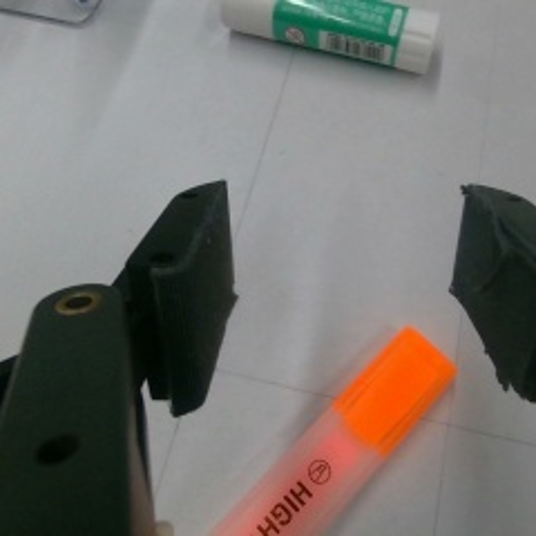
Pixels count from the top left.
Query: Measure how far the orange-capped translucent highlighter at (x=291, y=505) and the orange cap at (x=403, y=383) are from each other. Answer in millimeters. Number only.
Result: 52
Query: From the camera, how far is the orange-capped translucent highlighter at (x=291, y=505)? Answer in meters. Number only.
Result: 0.150
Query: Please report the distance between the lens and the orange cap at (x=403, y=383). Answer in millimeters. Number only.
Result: 161
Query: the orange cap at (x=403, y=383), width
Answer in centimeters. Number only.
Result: 2.2
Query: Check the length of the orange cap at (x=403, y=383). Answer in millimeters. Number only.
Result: 39
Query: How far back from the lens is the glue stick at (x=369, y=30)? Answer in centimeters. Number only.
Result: 20.3
